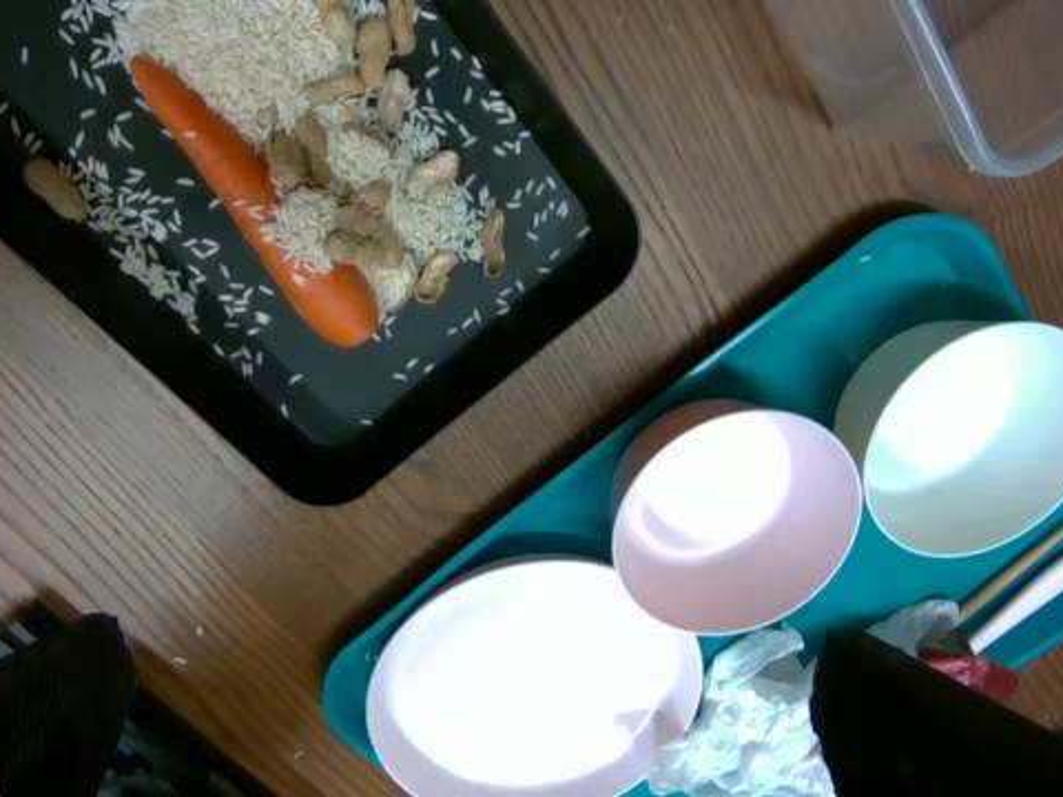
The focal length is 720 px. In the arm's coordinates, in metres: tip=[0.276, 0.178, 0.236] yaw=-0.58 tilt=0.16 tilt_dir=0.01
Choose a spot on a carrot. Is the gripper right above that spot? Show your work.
Carrot: at (331, 297)
Going straight down, the gripper lands at: (399, 285)
Offset right in the picture ≈ -0.029 m
Offset up in the picture ≈ 0.000 m
Picture right, in the arm's axes = (cos(yaw), sin(yaw)) = (cos(-0.58), sin(-0.58)) = (0.836, -0.548)
Picture up, in the arm's axes = (-sin(yaw), cos(yaw)) = (0.548, 0.836)
Move = offset right × picture right + offset up × picture up = -0.029 × (0.836, -0.548) + 0.000 × (0.548, 0.836) = (-0.024, 0.016) m
Target = tip + move = (0.276, 0.178) + (-0.024, 0.016) = (0.252, 0.194) m
Length of the move = √((-0.024)² + 0.016²) = 0.029 m
Lined up (within 0.02 m)? 0.029 ≥ 0.02, so no
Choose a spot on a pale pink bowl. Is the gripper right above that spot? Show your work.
Pale pink bowl: at (734, 477)
Going straight down, the gripper lands at: (399, 285)
Offset right in the picture ≈ 0.164 m
Offset up in the picture ≈ -0.099 m
Picture right, in the arm's axes = (cos(yaw), sin(yaw)) = (cos(-0.58), sin(-0.58)) = (0.836, -0.548)
Picture up, in the arm's axes = (-sin(yaw), cos(yaw)) = (0.548, 0.836)
Move = offset right × picture right + offset up × picture up = 0.164 × (0.836, -0.548) + (-0.099) × (0.548, 0.836) = (0.083, -0.173) m
Target = tip + move = (0.276, 0.178) + (0.083, -0.173) = (0.359, 0.005) m
Length of the move = √(0.083² + (-0.173)²) = 0.192 m
Lined up (within 0.02 m)? 0.192 ≥ 0.02, so no
